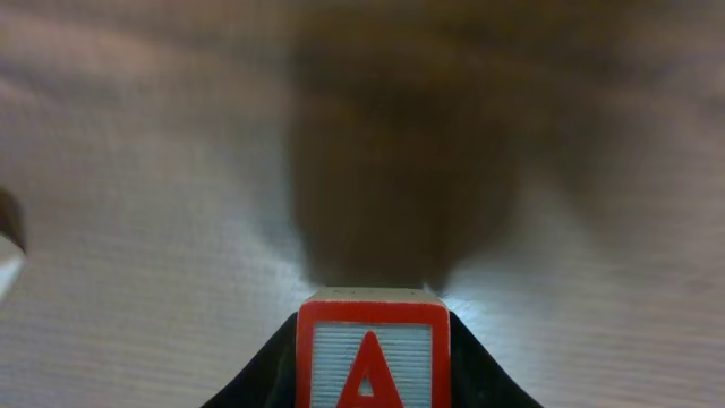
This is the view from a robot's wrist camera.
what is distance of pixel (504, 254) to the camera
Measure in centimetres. Looks like 9.7 centimetres.
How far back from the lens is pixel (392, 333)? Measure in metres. Roughly 0.075 metres from the viewpoint.
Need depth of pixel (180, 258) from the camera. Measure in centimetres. It's about 10.7 centimetres away.
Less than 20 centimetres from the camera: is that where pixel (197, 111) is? yep
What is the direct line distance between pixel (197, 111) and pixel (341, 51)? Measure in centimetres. Roughly 4.0 centimetres in a straight line.
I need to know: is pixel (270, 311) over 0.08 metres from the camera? yep
